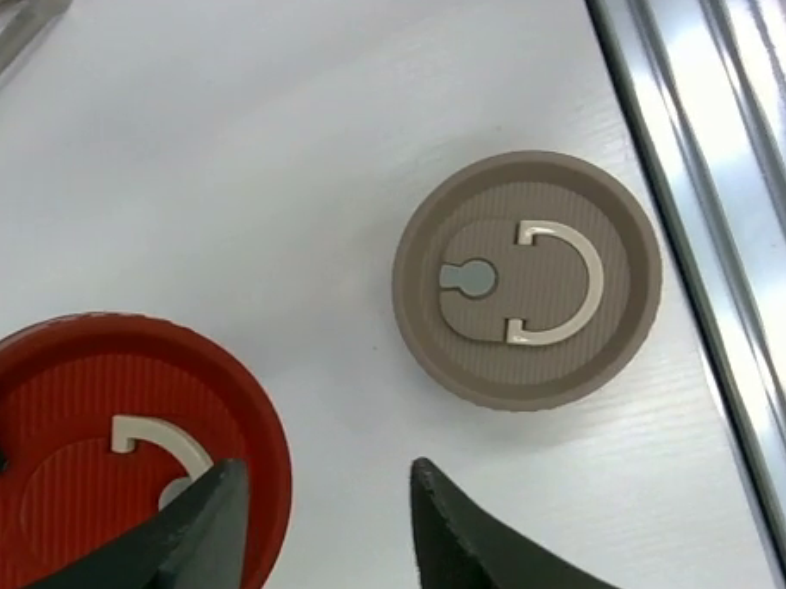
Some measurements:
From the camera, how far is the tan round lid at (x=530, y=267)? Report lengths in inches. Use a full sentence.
The tan round lid at (x=530, y=267) lies at roughly 11.6 inches from the camera.

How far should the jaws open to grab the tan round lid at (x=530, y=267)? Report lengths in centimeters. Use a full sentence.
For the tan round lid at (x=530, y=267), the width is 11.3 centimeters.

